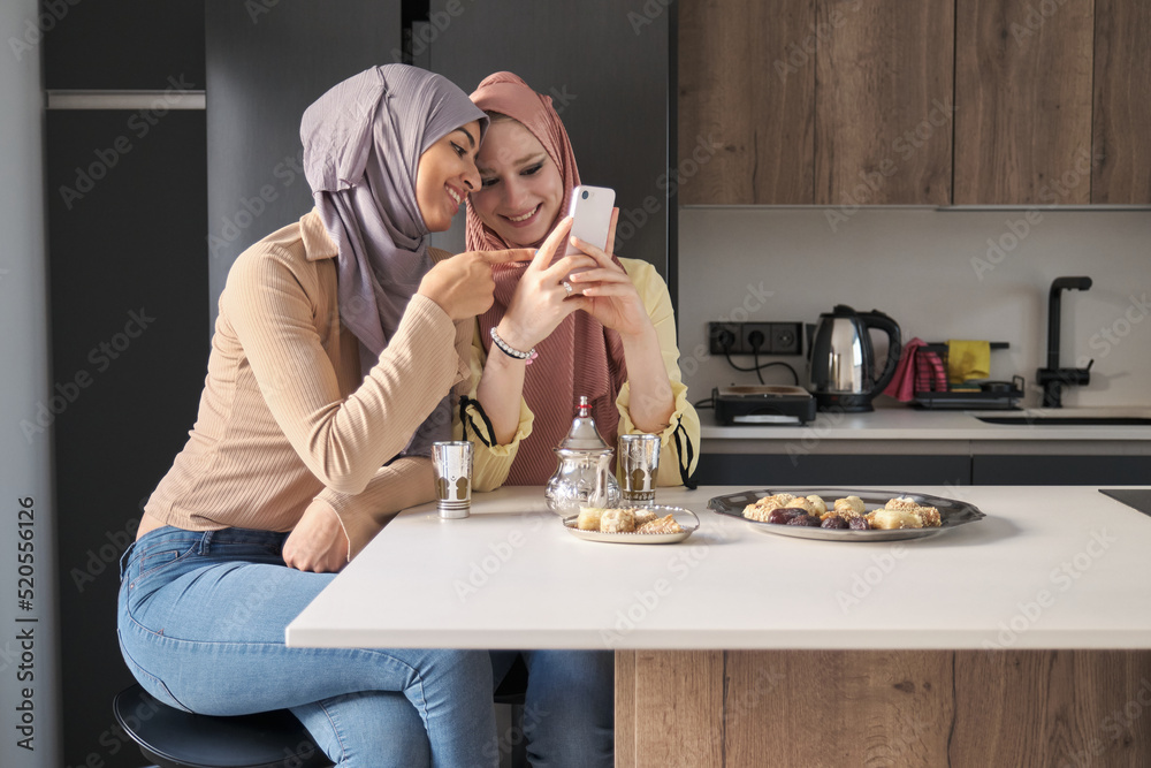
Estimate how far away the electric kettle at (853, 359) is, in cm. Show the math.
Endpoints: (847, 305), (847, 412)
Real span: about 29.0 cm
Span in the image = 412 - 305 = 107 px
Focal length: about 970 px
Distance from the camera = focal length * real span / span in the image = 970 * 29.0 / 107 = 262.9 cm
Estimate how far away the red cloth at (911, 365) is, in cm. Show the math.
Endpoints: (926, 343), (900, 401)
Real span: about 18.4 cm
Span in the image = sqrt((926 - 900)^2 + (401 - 343)^2) = 64 px
Distance from the camera = focal length * real span / span in the image = 970 * 18.4 / 64 = 278.9 cm
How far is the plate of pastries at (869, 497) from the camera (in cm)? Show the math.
Endpoints: (716, 512), (983, 512)
Real span: about 31.1 cm
Span in the image = 983 - 716 = 267 px
Distance from the camera = focal length * real span / span in the image = 970 * 31.1 / 267 = 113.0 cm
